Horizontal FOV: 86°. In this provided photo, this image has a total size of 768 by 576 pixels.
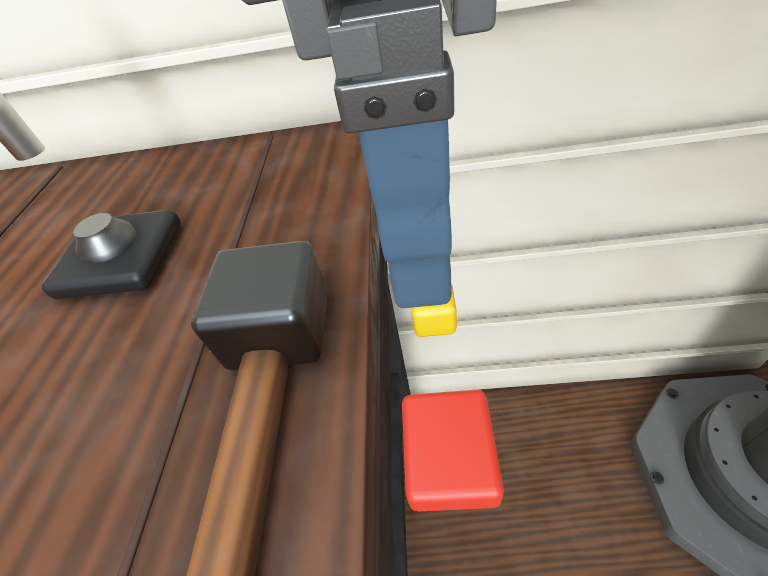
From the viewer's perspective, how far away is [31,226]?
48.1cm

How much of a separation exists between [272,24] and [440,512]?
0.95 metres

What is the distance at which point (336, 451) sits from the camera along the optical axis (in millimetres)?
256

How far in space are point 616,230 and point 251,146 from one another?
588 mm

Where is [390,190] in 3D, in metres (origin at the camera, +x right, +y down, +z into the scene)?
(0.002, -0.026, 0.109)

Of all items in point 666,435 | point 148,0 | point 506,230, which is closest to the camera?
point 148,0

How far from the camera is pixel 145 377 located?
31.4 centimetres

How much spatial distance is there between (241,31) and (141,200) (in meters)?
0.22

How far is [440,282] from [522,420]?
1006 millimetres

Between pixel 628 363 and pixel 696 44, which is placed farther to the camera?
pixel 628 363

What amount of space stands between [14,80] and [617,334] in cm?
110.1

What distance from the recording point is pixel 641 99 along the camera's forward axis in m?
0.53

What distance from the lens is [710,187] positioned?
63.0cm

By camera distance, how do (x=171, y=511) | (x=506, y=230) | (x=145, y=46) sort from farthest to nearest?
(x=506, y=230) > (x=145, y=46) > (x=171, y=511)

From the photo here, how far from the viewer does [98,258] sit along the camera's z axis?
376 mm

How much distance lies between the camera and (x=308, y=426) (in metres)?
0.27

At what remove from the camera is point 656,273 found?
772 millimetres

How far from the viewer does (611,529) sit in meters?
0.86

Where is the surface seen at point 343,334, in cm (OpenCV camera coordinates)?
(-3.1, 3.5, 31.4)

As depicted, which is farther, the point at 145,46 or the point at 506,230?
the point at 506,230

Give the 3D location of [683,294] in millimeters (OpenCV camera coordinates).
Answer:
(591, 13, 818)

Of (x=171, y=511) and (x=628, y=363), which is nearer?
(x=171, y=511)

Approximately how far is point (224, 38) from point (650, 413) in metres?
1.09
